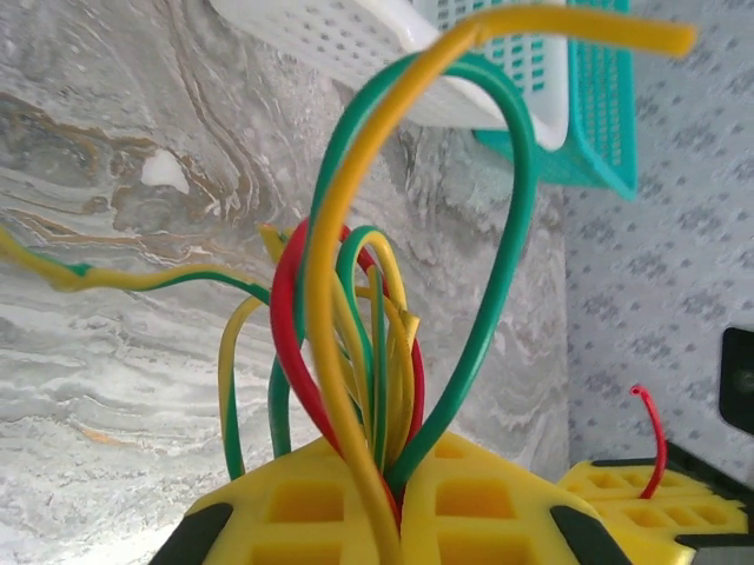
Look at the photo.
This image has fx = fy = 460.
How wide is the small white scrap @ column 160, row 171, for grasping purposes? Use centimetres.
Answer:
1.6 cm
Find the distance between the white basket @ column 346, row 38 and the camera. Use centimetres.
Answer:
21.1 cm
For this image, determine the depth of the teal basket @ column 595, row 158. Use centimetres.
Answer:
39.1 cm
